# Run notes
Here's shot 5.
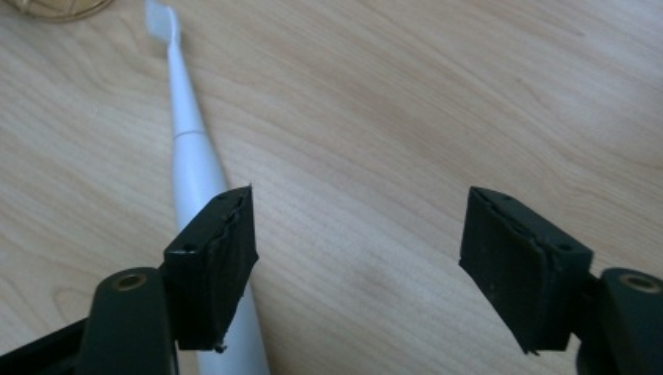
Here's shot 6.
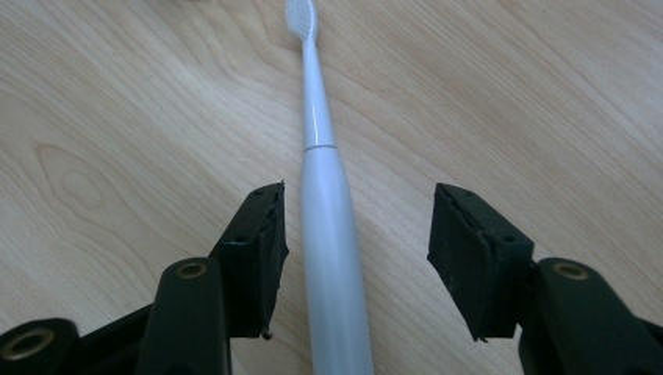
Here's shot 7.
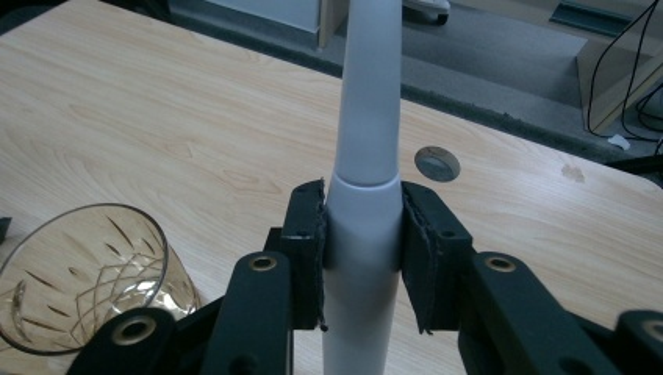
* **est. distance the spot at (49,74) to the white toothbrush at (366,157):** 47cm
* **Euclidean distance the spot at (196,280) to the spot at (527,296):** 26cm
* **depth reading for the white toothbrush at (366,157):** 8cm
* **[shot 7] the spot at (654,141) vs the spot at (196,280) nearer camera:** the spot at (196,280)
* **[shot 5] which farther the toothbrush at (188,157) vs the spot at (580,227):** the spot at (580,227)
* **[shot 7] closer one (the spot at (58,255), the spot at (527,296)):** the spot at (527,296)
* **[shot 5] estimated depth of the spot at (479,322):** 16cm
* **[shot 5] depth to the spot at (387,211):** 17cm
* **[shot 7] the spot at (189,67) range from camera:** 42cm
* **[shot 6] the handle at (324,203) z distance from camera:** 15cm
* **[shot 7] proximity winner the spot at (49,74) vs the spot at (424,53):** the spot at (49,74)
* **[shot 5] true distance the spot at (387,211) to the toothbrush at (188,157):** 10cm
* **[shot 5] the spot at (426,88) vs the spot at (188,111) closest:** the spot at (188,111)
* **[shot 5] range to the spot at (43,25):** 19cm
